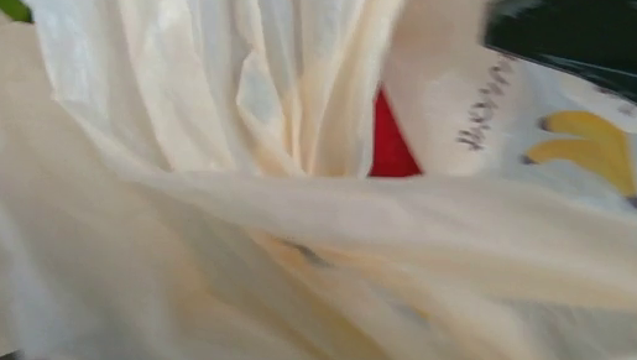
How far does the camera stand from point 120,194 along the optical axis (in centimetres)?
20.3

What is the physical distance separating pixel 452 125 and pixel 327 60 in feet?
0.22

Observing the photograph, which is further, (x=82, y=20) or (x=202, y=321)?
(x=82, y=20)

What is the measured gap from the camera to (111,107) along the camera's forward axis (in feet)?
0.69

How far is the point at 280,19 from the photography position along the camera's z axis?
221 mm

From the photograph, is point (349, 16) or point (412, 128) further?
point (412, 128)

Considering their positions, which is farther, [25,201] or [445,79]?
[445,79]

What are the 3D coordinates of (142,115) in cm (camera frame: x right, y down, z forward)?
(-6.6, -2.4, 21.1)

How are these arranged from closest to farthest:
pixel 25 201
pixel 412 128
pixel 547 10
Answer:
pixel 547 10 < pixel 25 201 < pixel 412 128

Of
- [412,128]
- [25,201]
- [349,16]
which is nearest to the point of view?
[25,201]

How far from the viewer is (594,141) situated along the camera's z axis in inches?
9.92

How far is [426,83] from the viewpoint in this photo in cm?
24.8

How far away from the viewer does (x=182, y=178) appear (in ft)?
0.67

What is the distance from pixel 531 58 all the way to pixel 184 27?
13.8cm

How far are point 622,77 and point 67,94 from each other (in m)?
0.19

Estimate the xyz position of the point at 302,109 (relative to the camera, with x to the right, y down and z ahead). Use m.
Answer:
(-0.006, -0.028, 0.218)

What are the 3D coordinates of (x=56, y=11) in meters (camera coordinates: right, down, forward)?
(-0.097, -0.063, 0.212)

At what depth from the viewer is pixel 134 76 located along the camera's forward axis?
0.698ft

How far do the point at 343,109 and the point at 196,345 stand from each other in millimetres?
126

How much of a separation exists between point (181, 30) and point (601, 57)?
15.6 centimetres

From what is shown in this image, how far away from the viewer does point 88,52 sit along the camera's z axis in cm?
21.2

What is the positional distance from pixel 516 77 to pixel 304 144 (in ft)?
0.35

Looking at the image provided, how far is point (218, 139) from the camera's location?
213 mm
